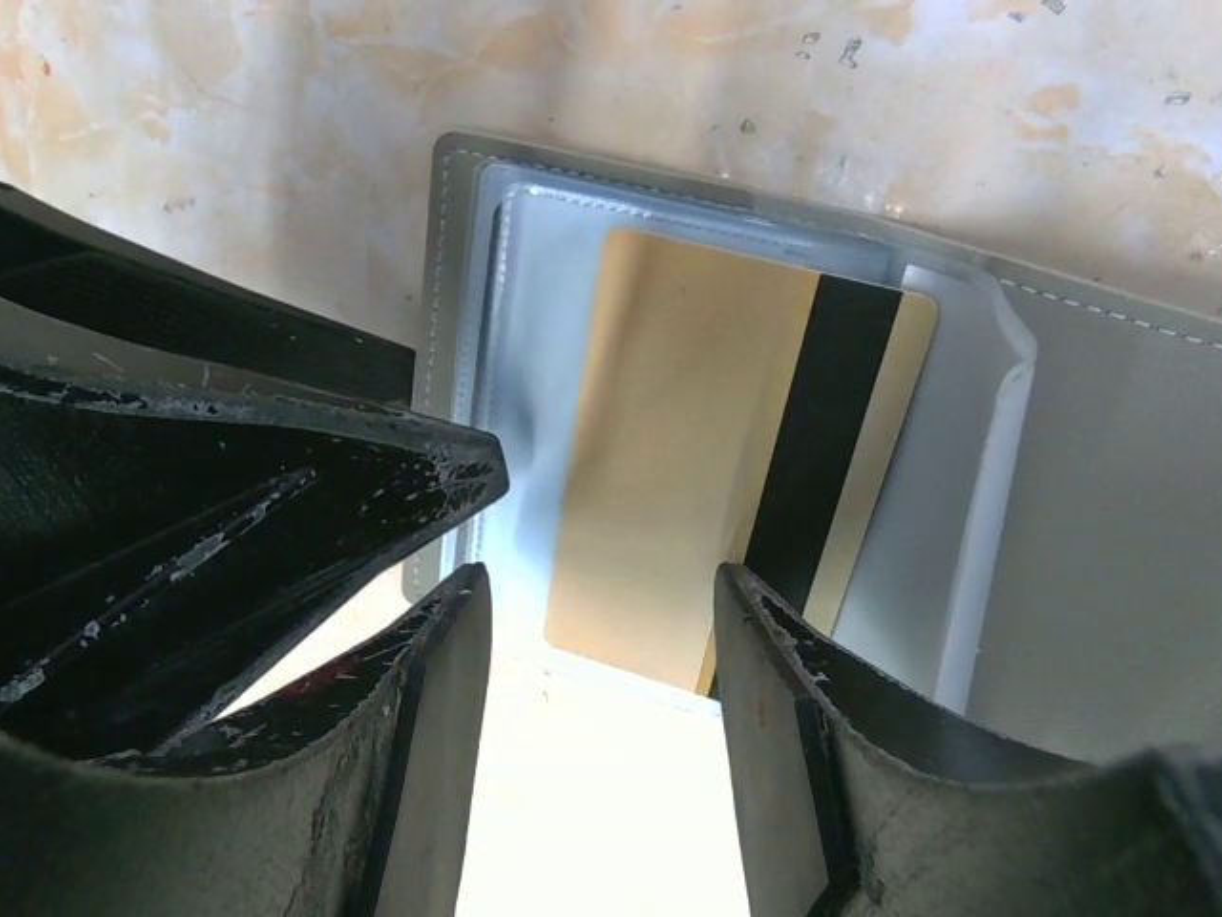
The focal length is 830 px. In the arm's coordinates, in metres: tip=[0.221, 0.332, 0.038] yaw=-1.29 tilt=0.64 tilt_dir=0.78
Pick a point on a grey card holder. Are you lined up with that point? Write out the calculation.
Grey card holder: pixel (1194, 457)
Where the gripper would land if it went straight down: (619, 559)
Offset right in the image ≈ 0.092 m
Offset up in the image ≈ 0.028 m
Image right, in the arm's axes = (cos(yaw), sin(yaw)) = (cos(-1.29), sin(-1.29)) = (0.277, -0.961)
Image up, in the arm's axes = (-sin(yaw), cos(yaw)) = (0.961, 0.277)
Move = offset right × image right + offset up × image up = 0.092 × (0.277, -0.961) + 0.028 × (0.961, 0.277) = (0.052, -0.081) m
New position = tip + move = (0.221, 0.332) + (0.052, -0.081) = (0.273, 0.251) m
Length of the move = √(0.052² + (-0.081)²) = 0.096 m
Lined up (within 0.02 m)? 0.096 ≥ 0.02, so no
